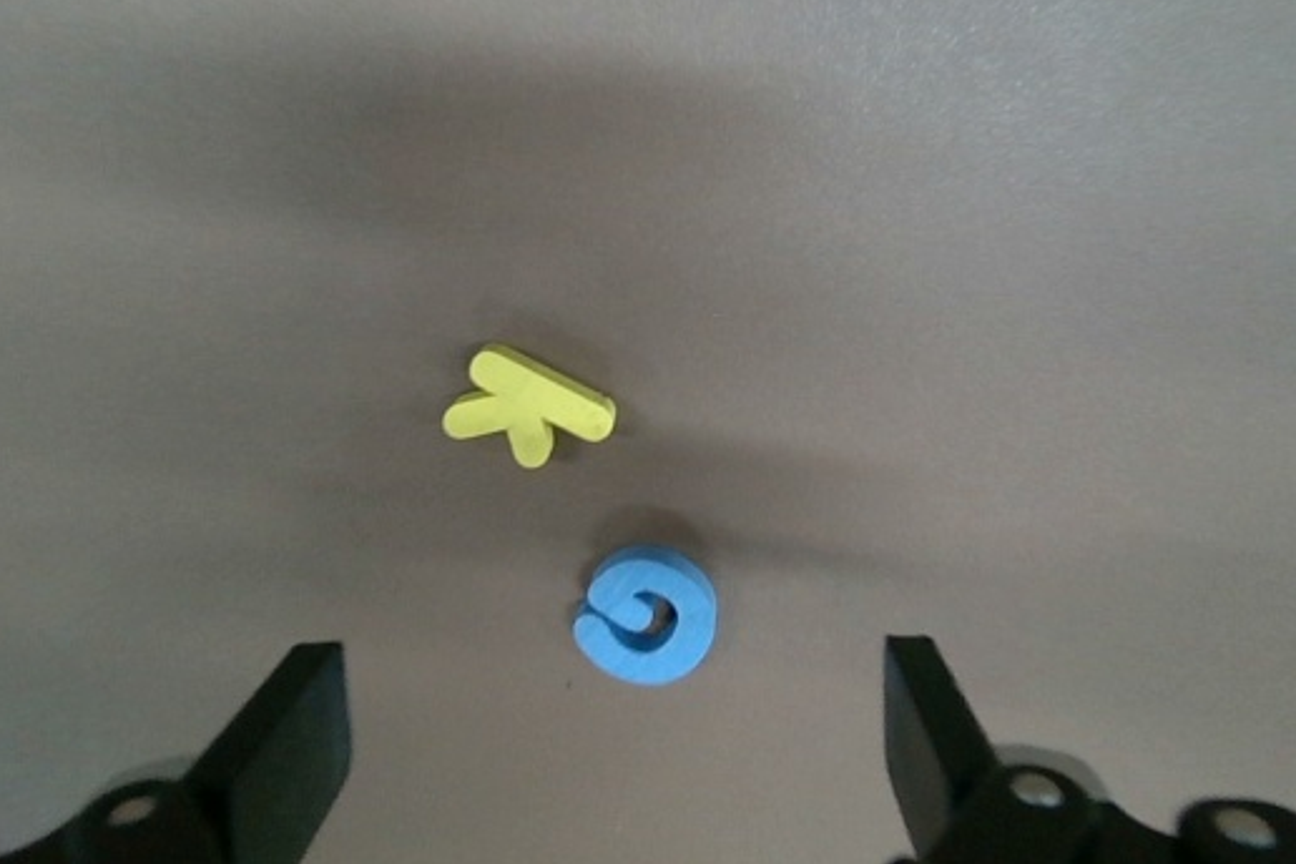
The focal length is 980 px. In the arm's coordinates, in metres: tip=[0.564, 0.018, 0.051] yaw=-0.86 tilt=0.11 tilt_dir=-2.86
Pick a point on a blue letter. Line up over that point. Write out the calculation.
Blue letter: at (644, 616)
Going straight down, the gripper lands at: (641, 513)
Offset right in the image ≈ 0.002 m
Offset up in the image ≈ -0.023 m
Image right, in the arm's axes = (cos(yaw), sin(yaw)) = (cos(-0.86), sin(-0.86)) = (0.652, -0.758)
Image up, in the arm's axes = (-sin(yaw), cos(yaw)) = (0.758, 0.652)
Move = offset right × image right + offset up × image up = 0.002 × (0.652, -0.758) + (-0.023) × (0.758, 0.652) = (-0.016, -0.017) m
Goal = tip + move = (0.564, 0.018) + (-0.016, -0.017) = (0.548, 0.001) m
Length of the move = √((-0.016)² + (-0.017)²) = 0.023 m
Lined up before the move (within 0.02 m)? 0.023 ≥ 0.02, so no
